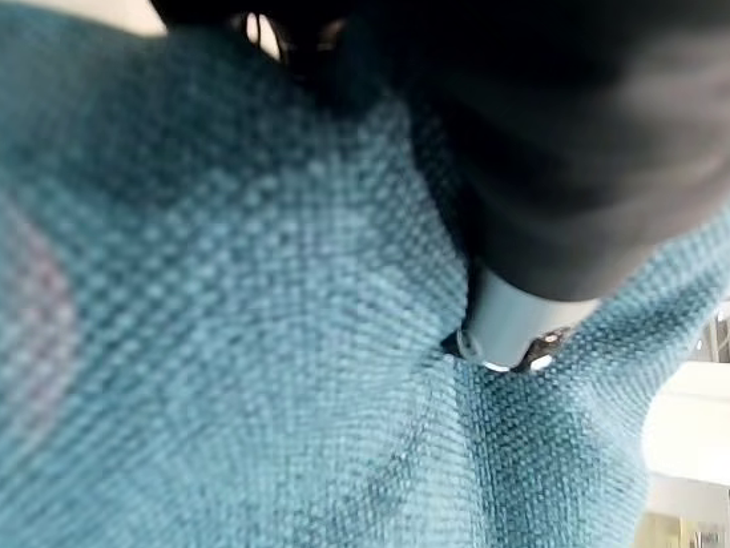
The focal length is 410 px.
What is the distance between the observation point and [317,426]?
70mm

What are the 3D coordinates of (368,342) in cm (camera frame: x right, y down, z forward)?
(0.1, 1.1, 6.7)

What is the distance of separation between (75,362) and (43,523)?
24 millimetres

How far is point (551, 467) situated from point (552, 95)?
3.17 inches

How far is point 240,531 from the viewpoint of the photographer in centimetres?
7.0

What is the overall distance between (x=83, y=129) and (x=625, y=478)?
12.5 cm

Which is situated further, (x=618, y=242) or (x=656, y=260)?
(x=656, y=260)

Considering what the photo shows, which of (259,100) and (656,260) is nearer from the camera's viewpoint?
(259,100)

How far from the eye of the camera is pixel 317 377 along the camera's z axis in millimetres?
65

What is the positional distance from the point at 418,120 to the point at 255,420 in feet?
0.17

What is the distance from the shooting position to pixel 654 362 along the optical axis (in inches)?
3.71

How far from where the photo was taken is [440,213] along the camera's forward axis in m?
0.07

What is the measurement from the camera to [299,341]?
0.06 m

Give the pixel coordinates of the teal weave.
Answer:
(200, 369)

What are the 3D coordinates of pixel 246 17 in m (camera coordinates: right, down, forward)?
(-0.020, -0.043, 0.074)

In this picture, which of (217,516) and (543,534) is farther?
(543,534)

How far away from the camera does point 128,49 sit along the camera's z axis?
0.06 m

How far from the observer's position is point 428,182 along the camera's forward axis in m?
0.06
